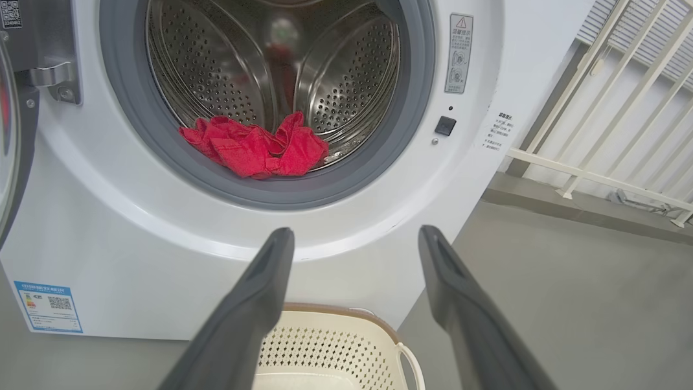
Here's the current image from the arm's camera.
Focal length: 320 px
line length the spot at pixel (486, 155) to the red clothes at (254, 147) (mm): 316
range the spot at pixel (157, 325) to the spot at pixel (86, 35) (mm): 407
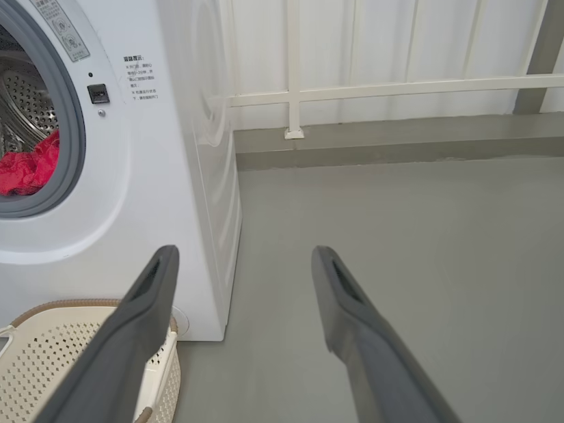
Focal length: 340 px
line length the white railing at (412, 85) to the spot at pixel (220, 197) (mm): 1015
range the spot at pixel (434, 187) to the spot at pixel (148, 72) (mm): 997
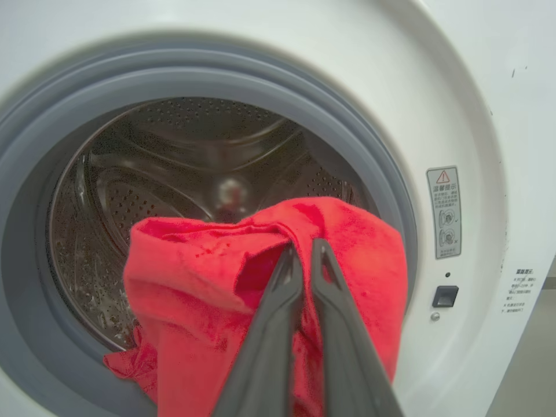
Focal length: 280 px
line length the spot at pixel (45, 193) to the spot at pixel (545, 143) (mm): 390
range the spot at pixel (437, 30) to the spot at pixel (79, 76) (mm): 208
